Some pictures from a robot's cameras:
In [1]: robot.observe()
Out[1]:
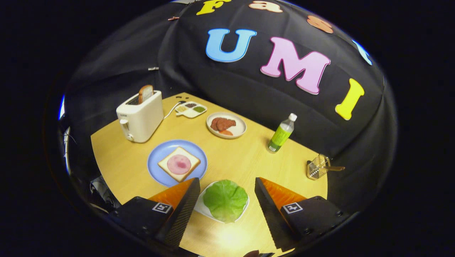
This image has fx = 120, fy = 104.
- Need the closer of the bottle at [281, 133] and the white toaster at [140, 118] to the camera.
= white toaster
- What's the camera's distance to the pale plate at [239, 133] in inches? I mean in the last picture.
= 21.5
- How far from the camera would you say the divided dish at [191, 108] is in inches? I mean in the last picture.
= 24.4
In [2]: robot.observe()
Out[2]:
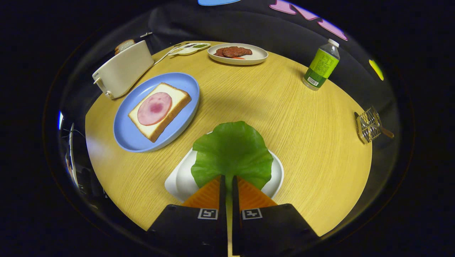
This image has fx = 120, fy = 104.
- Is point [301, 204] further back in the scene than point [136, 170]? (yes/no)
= No
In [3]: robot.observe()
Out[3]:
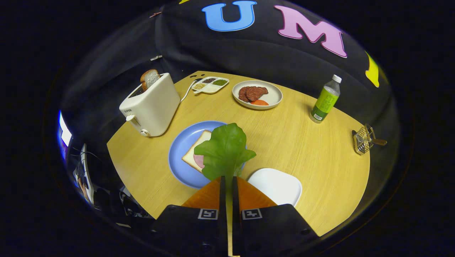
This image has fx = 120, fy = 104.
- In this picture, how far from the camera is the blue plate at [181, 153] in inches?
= 11.3
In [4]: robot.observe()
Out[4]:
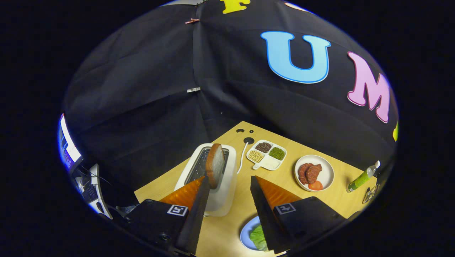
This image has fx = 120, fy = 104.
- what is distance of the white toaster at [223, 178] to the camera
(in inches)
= 9.6
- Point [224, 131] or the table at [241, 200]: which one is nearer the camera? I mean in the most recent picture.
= table at [241, 200]
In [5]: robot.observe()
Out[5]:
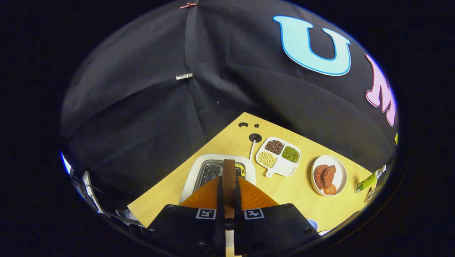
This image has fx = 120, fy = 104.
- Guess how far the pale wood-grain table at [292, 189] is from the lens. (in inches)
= 11.8
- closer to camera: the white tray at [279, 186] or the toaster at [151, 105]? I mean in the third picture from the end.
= white tray
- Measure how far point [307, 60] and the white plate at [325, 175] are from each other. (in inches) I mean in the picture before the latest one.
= 22.4
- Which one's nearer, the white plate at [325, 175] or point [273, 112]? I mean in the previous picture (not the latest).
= white plate at [325, 175]
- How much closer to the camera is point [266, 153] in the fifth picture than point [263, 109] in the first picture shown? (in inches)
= 10.7
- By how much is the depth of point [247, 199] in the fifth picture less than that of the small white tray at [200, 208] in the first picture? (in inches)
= 6.2
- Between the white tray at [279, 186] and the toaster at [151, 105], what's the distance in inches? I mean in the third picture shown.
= 16.0
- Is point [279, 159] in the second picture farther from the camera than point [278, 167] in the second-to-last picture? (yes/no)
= No
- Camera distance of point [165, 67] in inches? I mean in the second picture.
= 11.5
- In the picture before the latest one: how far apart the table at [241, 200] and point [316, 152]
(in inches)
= 17.6
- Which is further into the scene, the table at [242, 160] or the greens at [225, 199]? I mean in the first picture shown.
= table
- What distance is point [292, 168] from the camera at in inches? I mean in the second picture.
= 6.3
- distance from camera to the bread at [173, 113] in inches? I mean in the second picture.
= 7.0
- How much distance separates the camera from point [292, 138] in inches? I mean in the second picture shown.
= 7.2
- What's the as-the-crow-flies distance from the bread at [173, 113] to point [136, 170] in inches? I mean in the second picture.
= 5.7
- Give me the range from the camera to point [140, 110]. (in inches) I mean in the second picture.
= 6.7
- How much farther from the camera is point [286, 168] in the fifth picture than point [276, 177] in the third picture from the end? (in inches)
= 4.3
